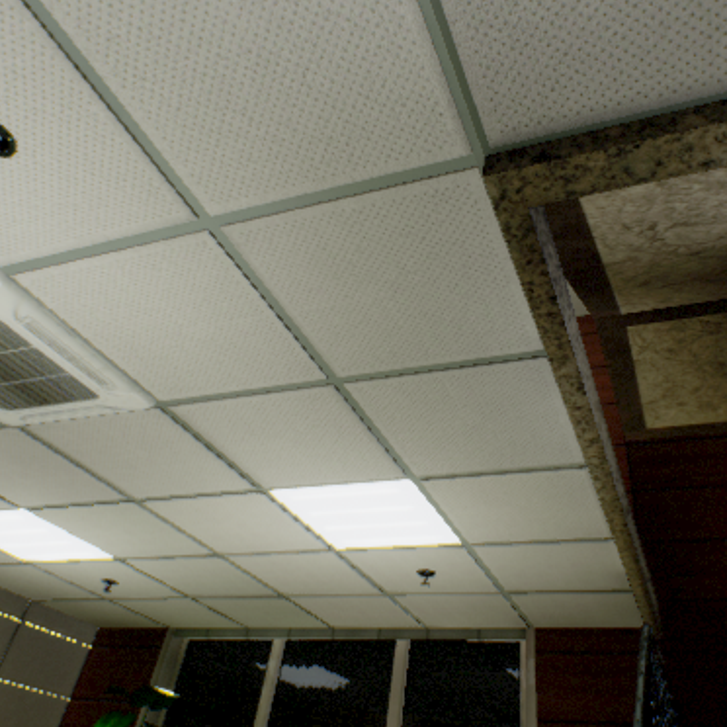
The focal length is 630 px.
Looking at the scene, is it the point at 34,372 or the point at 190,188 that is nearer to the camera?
the point at 190,188

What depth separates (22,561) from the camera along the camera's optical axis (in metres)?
6.13

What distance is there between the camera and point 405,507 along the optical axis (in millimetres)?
3988

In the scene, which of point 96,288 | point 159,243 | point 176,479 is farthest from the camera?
point 176,479

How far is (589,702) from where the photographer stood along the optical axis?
5.27m

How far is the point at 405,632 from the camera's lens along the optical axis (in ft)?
20.6

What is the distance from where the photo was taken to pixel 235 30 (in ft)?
5.30

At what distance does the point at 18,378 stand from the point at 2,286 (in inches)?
27.4

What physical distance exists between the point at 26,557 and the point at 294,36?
18.6 ft

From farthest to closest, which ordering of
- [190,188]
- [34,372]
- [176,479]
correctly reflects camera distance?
[176,479] → [34,372] → [190,188]

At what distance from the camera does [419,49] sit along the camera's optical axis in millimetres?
1559

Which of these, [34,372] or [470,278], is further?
[34,372]

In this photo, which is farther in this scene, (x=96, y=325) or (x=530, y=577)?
(x=530, y=577)

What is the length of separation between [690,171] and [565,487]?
223 cm

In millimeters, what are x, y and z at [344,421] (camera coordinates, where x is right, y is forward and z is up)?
(-76, 3225, -275)

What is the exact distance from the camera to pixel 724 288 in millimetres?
3974

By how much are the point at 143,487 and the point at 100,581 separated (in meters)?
2.50

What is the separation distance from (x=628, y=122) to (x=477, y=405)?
5.16ft

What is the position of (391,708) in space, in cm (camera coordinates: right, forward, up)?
(30, 608, -309)

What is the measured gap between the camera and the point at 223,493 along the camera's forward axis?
4.24 meters

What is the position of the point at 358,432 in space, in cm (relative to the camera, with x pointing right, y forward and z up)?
(-1, 330, -34)

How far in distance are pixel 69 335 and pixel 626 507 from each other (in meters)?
3.11

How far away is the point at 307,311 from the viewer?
255 cm
